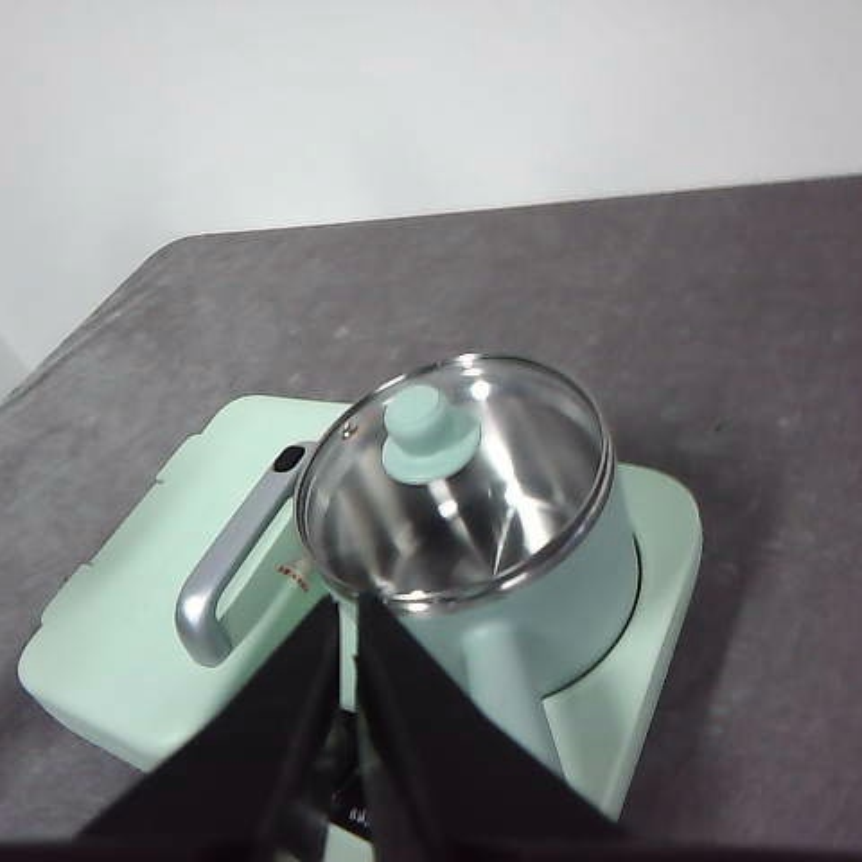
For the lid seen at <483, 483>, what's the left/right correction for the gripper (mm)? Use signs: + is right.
+69

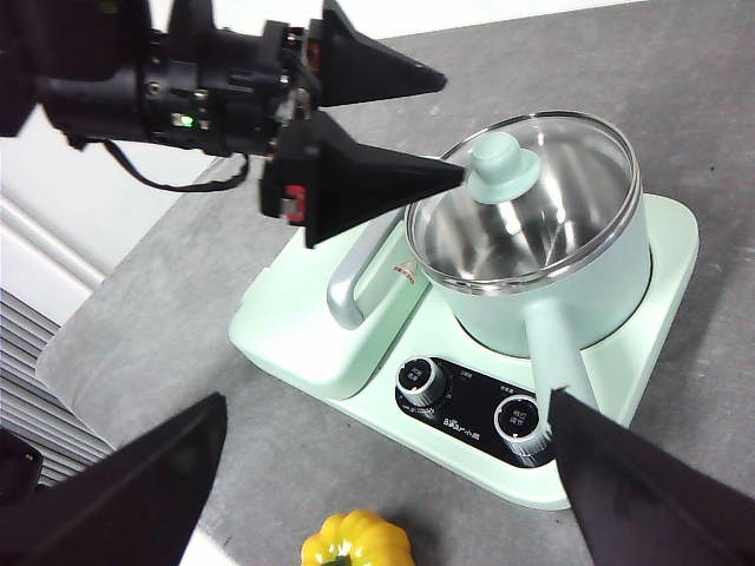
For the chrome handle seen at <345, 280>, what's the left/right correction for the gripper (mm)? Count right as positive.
-33

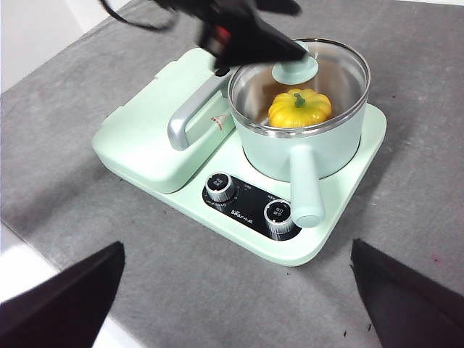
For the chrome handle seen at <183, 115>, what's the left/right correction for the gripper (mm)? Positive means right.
-68

